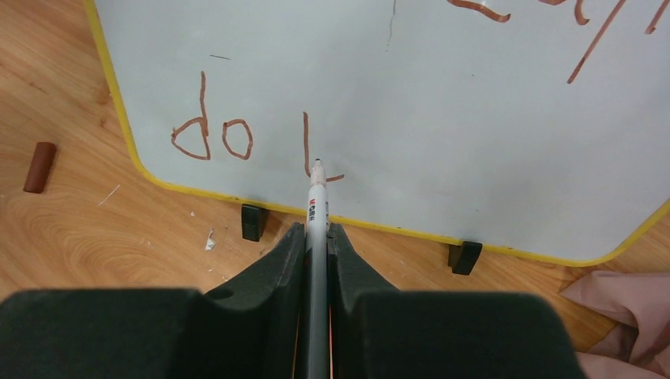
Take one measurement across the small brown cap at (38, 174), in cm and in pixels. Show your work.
True size: about 4.2 cm
Edge pixels: (33, 193), (48, 142)
Apparent size = sqrt((48 - 33)^2 + (193 - 142)^2) = 53 px
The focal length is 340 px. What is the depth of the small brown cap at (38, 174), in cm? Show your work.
Depth = focal length * true size / apparent size = 340 * 4.2 / 53 = 26.9 cm
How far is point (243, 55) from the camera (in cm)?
18.0
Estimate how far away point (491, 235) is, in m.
0.239
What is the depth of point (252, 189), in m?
0.240
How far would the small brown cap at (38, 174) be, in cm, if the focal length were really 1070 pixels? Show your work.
Depth = focal length * true size / apparent size = 1070 * 4.2 / 53 = 84.8 cm
